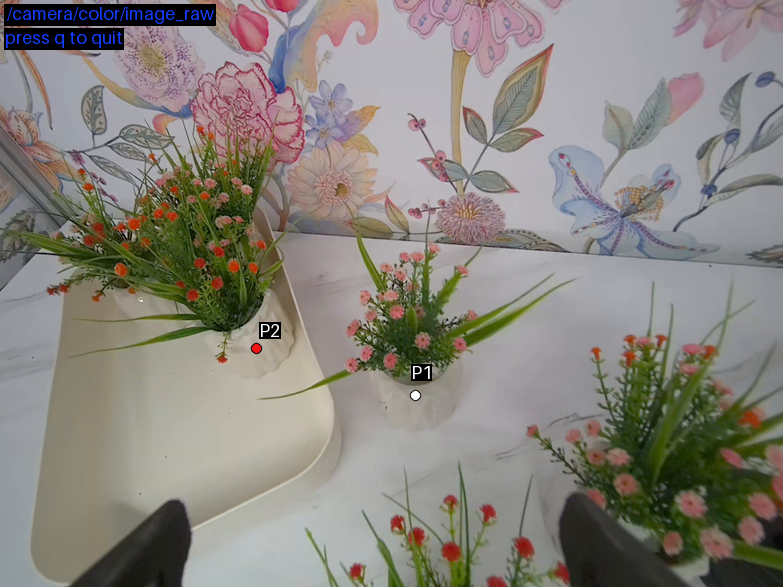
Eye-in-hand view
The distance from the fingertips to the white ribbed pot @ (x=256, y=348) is thirty-one centimetres.
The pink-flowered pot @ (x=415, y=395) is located twenty-three centimetres from the end effector's fingertips.
